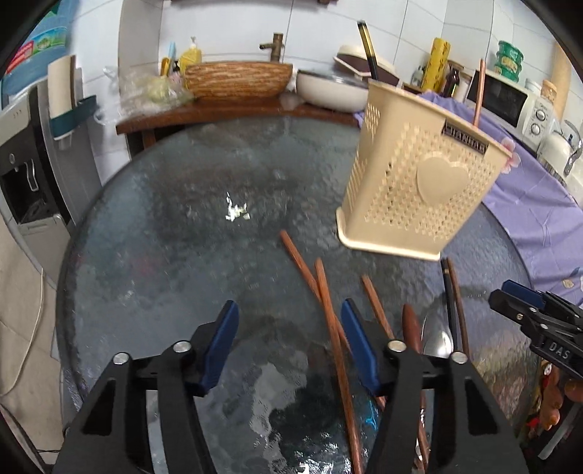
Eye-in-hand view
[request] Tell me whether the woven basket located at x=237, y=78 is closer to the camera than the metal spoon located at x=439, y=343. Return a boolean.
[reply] False
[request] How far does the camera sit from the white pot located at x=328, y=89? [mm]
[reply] 575 mm
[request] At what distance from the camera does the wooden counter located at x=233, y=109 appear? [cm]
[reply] 54.6 cm
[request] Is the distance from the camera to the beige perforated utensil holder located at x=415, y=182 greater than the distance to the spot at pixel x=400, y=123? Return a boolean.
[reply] True
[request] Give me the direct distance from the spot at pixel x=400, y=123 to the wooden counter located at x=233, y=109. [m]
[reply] 0.575 m
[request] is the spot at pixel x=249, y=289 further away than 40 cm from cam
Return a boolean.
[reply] False
